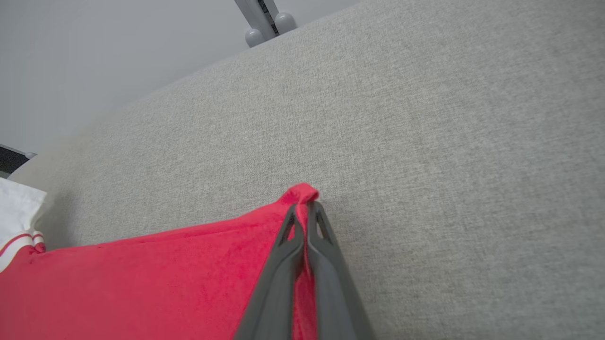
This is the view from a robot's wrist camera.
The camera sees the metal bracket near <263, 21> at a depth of 47.8 cm.
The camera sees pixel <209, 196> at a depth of 17.6 cm.
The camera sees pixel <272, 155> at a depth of 17.0 cm.
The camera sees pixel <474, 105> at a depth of 13.2 cm.
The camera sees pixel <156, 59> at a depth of 52.7 cm.
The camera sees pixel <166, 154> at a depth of 22.1 cm.
